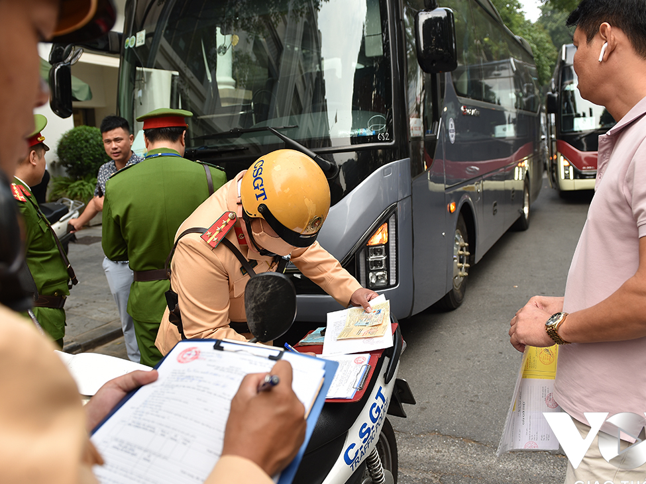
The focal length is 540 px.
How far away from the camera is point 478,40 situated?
7172mm

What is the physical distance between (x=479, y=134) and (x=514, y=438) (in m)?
5.20

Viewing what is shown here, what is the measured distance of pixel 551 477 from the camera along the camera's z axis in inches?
120

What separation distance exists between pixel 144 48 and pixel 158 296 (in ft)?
8.56

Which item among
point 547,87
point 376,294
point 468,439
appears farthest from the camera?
point 547,87

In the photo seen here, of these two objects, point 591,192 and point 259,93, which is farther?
point 591,192

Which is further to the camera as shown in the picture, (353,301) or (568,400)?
(353,301)

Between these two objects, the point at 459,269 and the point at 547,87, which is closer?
the point at 459,269

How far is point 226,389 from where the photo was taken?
1.14m

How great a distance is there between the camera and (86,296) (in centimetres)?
693

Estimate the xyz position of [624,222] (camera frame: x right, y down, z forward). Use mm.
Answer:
(862, -55, 1590)

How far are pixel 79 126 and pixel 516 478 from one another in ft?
43.5

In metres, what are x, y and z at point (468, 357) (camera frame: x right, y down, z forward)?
(1.25, 1.00, 4.75)

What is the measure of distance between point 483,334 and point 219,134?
10.1 feet

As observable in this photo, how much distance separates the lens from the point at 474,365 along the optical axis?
4.58 m

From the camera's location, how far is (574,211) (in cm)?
1284

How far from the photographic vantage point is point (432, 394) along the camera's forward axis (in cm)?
411

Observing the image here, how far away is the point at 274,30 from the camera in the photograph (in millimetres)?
4394

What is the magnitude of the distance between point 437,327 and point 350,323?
3262mm

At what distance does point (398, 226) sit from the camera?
14.2 feet

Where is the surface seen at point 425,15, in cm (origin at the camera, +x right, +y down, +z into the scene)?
(75, -168, 406)

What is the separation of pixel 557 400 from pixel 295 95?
3135mm

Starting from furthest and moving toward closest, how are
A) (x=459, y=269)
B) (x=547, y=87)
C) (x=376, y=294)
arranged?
(x=547, y=87)
(x=459, y=269)
(x=376, y=294)
